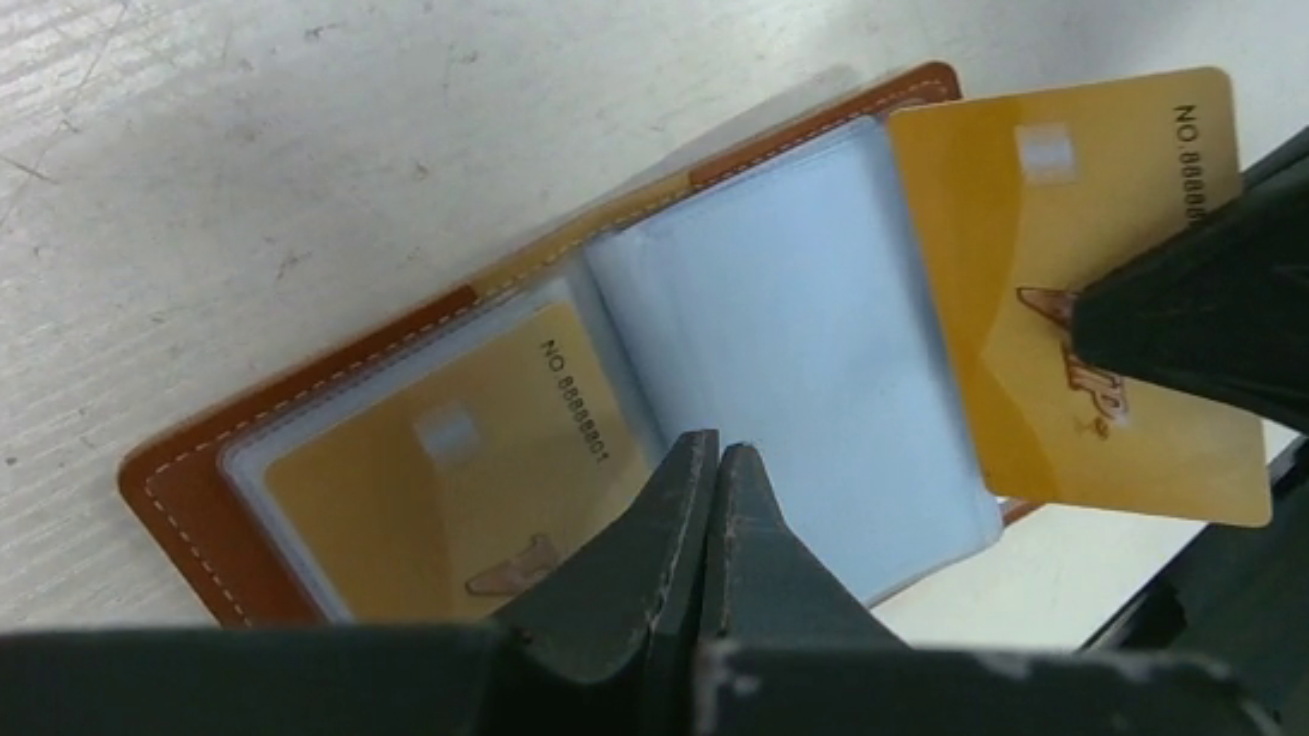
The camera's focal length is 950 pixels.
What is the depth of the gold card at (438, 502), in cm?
15.0
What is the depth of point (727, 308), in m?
0.172
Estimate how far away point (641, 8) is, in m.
0.165
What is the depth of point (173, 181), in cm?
13.4
